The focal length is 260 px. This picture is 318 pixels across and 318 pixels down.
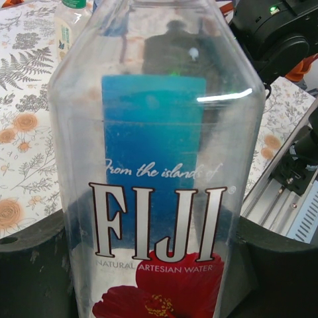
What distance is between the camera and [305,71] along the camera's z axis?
760mm

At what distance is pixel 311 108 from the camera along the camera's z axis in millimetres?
685

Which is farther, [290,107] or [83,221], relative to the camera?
[290,107]

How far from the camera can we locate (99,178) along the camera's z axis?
0.200ft

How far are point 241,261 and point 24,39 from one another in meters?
0.669

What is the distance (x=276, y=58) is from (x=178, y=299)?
24.2 cm

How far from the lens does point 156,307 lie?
0.074 m

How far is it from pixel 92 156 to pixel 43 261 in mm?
31

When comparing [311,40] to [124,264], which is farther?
[311,40]

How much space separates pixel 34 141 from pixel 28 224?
148mm

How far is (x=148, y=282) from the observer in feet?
0.230

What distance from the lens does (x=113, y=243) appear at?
67mm

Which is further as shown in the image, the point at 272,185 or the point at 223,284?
the point at 272,185

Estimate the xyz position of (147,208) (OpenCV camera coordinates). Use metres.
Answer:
(-0.003, 0.012, 0.062)

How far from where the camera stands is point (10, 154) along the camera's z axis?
0.416 meters

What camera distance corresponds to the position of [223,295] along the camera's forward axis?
0.084 meters

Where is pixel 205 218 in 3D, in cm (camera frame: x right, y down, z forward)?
(1.1, 1.5, 6.5)
